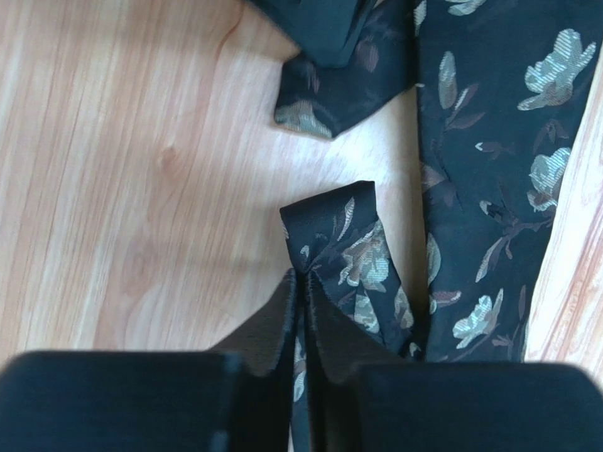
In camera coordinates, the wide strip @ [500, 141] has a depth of 6.3 inches.
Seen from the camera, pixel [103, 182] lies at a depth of 6.3 inches.
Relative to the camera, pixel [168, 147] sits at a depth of 6.4 inches.
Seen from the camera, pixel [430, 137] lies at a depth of 6.1 inches.
